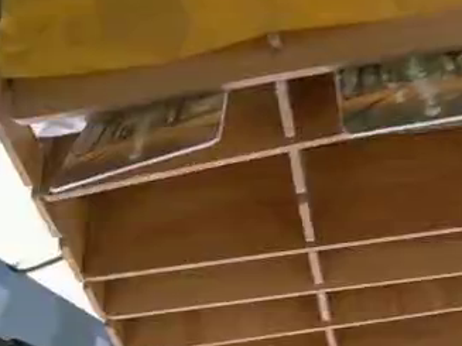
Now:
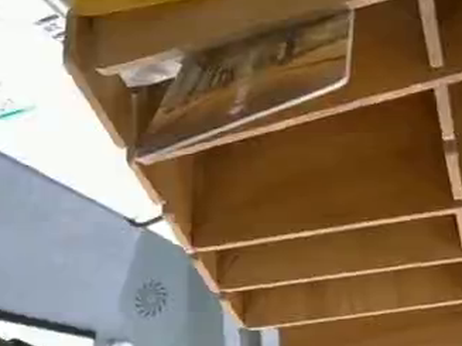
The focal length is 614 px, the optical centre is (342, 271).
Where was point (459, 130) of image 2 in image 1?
[309, 186]
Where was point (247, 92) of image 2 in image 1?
[143, 145]
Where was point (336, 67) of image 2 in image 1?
[213, 130]
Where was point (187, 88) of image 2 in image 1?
[92, 139]
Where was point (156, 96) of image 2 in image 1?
[60, 146]
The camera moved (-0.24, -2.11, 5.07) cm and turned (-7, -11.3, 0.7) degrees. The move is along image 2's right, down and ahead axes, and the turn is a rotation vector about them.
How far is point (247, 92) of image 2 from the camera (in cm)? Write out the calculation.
Match in image 1: (143, 145)
Lens distortion: small
Without the rotation = (143, 145) rotated by (7, 11.3, -0.7) degrees = (264, 73)
Parallax in y = 73 - 92 = -19 px
Pixels from centre = 73 - 271 = -198 px
Depth = (focal length · move down - pixels from centre · move ahead) / parallax = (614 · (-2.11) - (-198) · 5.07) / (-19) = (-1295.54 - (-1003.86)) / (-19) = -291.68 / (-19) = 15.4 cm
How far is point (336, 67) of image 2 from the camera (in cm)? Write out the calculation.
Match in image 1: (213, 130)
Lens distortion: small
Without the rotation = (213, 130) rotated by (7, 11.3, -0.7) degrees = (332, 53)
Parallax in y = 53 - 67 = -14 px
Pixels from centre = 53 - 271 = -218 px
Depth = (focal length · move down - pixels from centre · move ahead) / parallax = (614 · (-2.11) - (-218) · 5.07) / (-14) = (-1295.54 - (-1105.26)) / (-14) = -190.28 / (-14) = 13.6 cm
